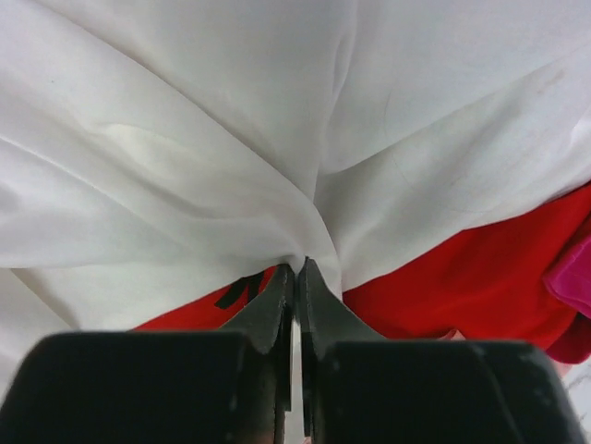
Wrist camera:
Estimate the distance from the camera to the point at (452, 306). (Unit: mm) A rough figure will do.
About 178 mm.
Estimate the distance from the camera to the point at (69, 270). (Unit: mm) A rough figure will do.
About 160 mm.
Estimate the distance from the camera to the point at (42, 114). (Unit: mm) A rough figure will do.
About 123 mm.
